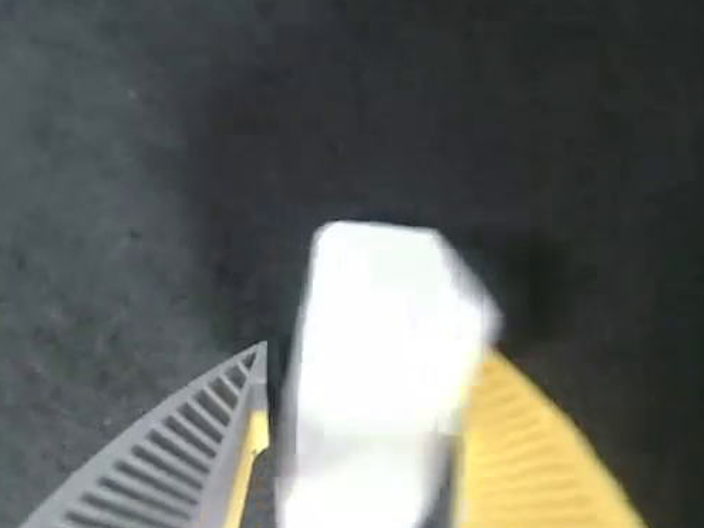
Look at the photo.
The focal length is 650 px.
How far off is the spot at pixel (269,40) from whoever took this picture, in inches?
Roughly 4.2 in from the viewpoint.
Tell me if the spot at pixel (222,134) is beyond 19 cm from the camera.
Nope
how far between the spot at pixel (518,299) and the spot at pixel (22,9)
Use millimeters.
About 98 mm.
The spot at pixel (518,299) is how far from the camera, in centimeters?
Approximately 11.9 cm.
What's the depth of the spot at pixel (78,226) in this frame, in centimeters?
Roughly 11.5 cm from the viewpoint.
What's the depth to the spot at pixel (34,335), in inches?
Close to 4.8 in.
